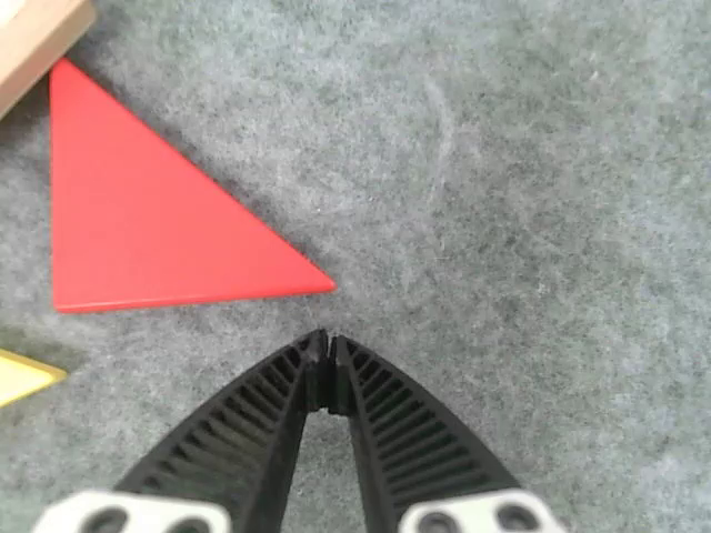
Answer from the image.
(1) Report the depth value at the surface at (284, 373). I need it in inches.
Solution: 4.5 in.
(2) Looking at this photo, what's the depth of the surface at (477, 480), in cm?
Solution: 8.0 cm.
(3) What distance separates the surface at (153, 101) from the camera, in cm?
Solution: 13.8 cm.
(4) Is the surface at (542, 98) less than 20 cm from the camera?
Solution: Yes.
